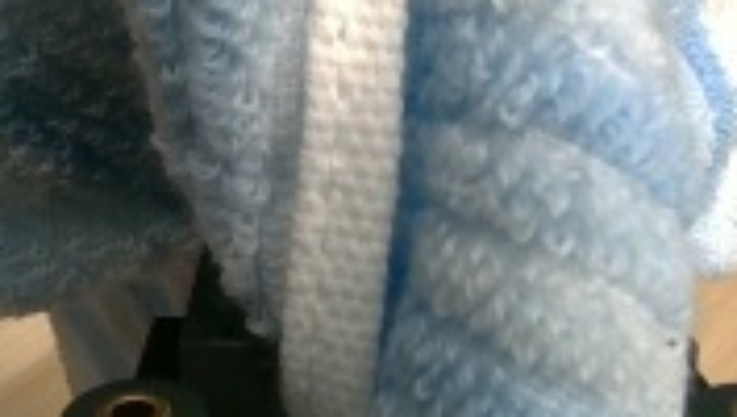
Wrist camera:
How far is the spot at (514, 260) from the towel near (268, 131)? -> 2.1 cm
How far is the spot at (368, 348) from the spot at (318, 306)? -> 0.5 cm
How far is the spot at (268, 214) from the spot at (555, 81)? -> 2.5 cm
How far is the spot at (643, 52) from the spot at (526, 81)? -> 0.9 cm
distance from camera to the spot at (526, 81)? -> Approximately 6.4 cm.
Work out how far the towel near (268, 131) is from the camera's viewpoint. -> The camera is 7.0 cm from the towel near (268, 131).
